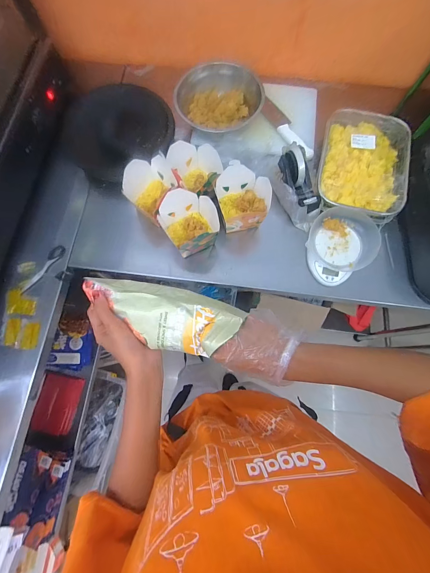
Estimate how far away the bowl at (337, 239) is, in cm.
61.3
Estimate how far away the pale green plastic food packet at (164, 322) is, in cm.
31.9
